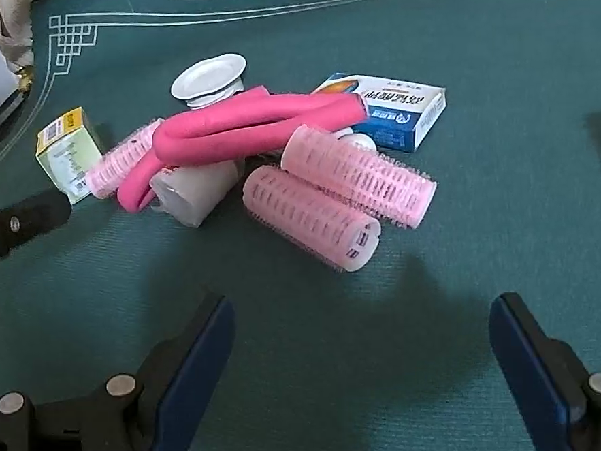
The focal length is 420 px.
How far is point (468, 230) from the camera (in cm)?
19.7
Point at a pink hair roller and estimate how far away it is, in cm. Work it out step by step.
Position in the image: (363, 178)
Edges: (287, 145), (428, 207)
Size in the image = √((428 − 287)² + (207 − 145)²) = 154 px
Real size ≈ 7.2 cm
Depth = focal length × real size / size in the image = 420 × 7.2 / 154 = 19.6 cm
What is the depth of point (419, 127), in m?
0.23
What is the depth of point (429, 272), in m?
0.18
